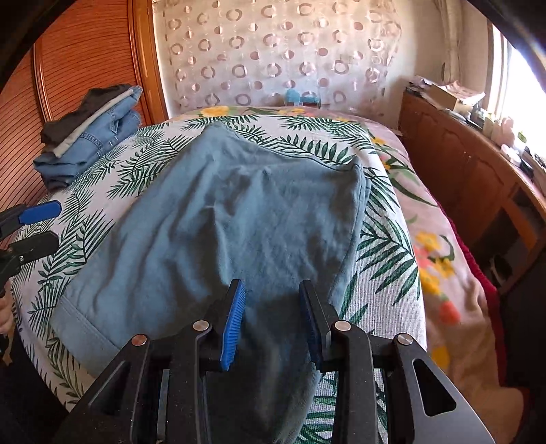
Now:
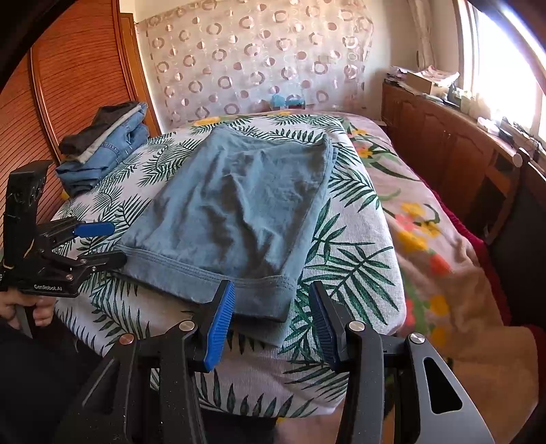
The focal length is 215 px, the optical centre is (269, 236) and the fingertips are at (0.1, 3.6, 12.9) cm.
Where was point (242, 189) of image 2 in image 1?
[224, 240]
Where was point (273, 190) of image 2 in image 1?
[274, 248]
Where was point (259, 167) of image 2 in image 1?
[258, 199]
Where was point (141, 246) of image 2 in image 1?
[85, 311]
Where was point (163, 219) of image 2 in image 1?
[116, 271]
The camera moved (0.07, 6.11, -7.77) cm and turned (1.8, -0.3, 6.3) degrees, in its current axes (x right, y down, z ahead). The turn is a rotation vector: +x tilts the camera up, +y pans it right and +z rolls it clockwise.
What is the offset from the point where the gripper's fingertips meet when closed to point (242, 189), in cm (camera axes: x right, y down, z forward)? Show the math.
Match in image 1: (224, 240)
Lens distortion: small
With the camera's turn undone = (224, 240) rotated by (-1.8, 0.3, -6.3) degrees = (226, 252)
Shift in y = 252 − 189 = 63 px
Pixels from centre = 252 − 236 = 16 px
Depth = (focal length × move down − pixels from centre × move ahead) / shift = (215 × 6.11 − 16 × (-7.77)) / 63 = (1313.65 − (-124.32)) / 63 = 1437.97 / 63 = 22.8 cm
Right of the camera ≈ -3.0 cm
Down from the camera ≈ -5.1 cm
From the fingertips = (right, down, depth) − fingertips = (-3.0, -5.1, 22.8) − (0.1, 3.6, 12.9) = (-3.1, -8.7, 9.9) cm
Between the fingers? no
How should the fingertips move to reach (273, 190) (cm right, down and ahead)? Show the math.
Match in image 1: (274, 248)
Lens distortion: small
With the camera's turn undone = (274, 248) rotated by (-1.8, 0.3, -6.3) degrees = (277, 254)
Shift in y = 254 − 190 = 64 px
Pixels from centre = 254 − 236 = 18 px
Depth = (focal length × move down − pixels from centre × move ahead) / shift = (215 × 6.11 − 18 × (-7.77)) / 64 = (1313.65 − (-139.86)) / 64 = 1453.51 / 64 = 22.7 cm
Right of the camera = (x − centre x) × depth / focal length = (273 − 269) × 22.7 / 215 = 0.4 cm
Down from the camera = (y − centre y) × depth / focal length = (190 − 236) × 22.7 / 215 = -4.9 cm
From the fingertips = (right, down, depth) − fingertips = (0.4, -4.9, 22.7) − (0.1, 3.6, 12.9) = (0.3, -8.5, 9.8) cm
Between the fingers? no
